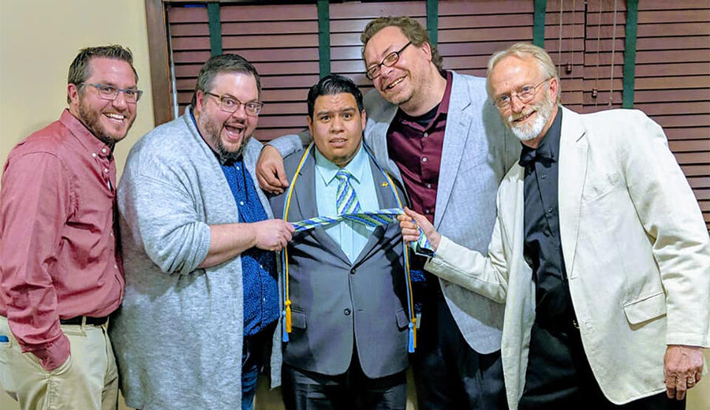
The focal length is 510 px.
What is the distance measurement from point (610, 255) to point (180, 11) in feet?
6.37

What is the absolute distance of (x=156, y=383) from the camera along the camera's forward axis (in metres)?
1.70

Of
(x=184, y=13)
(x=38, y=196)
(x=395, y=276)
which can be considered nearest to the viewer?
(x=38, y=196)

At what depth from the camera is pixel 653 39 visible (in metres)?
2.26

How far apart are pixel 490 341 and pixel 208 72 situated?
1378 mm

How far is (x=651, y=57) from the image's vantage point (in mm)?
2262

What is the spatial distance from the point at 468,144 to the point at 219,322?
1061 mm

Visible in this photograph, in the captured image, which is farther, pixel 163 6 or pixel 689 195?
pixel 163 6

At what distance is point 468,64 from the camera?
2256 mm

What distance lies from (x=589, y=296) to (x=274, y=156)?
1.17 m

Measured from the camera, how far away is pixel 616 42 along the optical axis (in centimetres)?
226

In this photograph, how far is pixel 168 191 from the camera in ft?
5.27

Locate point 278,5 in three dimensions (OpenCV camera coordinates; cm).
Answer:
(-34, -88, 224)

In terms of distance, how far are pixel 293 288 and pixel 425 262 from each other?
1.60 feet

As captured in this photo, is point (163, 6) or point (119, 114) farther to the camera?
point (163, 6)

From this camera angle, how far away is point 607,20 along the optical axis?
7.34 ft

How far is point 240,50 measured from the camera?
2.25 metres

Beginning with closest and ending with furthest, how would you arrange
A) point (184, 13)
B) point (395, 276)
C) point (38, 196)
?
point (38, 196), point (395, 276), point (184, 13)

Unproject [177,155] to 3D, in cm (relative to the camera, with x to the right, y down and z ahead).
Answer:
(-58, -16, 166)

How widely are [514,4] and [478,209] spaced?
992 mm

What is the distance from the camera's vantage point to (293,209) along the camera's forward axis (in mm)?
1858

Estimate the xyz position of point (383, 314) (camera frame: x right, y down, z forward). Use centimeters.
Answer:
(10, 39, 181)
